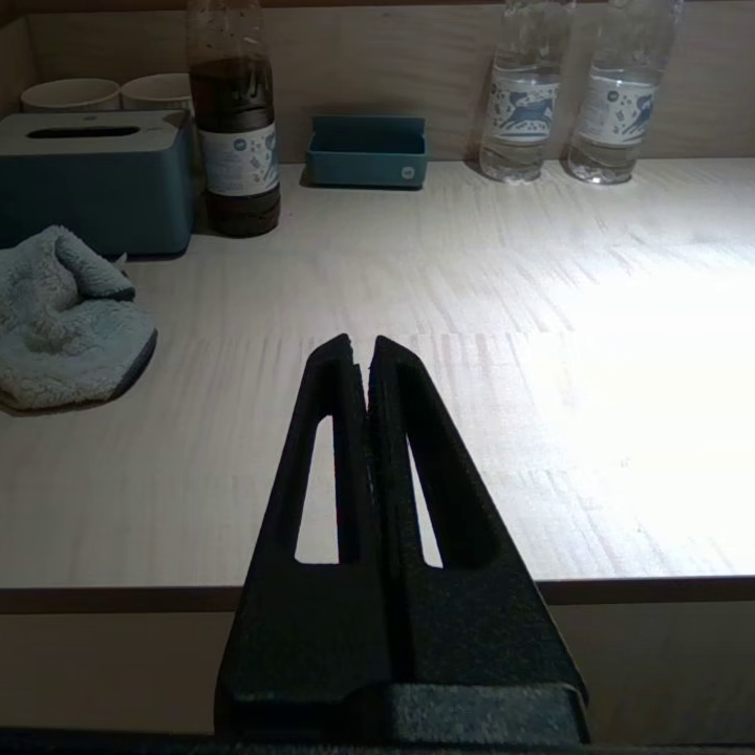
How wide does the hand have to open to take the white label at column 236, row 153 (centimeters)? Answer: I'd estimate 5.9 cm.
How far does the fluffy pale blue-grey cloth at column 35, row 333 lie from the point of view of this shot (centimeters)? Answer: About 43.0 cm.
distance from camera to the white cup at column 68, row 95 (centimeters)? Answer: The camera is 61.8 cm from the white cup at column 68, row 95.
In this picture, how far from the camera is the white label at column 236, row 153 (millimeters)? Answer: 533 mm from the camera.
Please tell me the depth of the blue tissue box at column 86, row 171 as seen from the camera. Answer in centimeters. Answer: Maybe 50.3 cm.
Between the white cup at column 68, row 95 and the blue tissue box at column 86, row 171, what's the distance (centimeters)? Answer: They're about 16.5 cm apart.
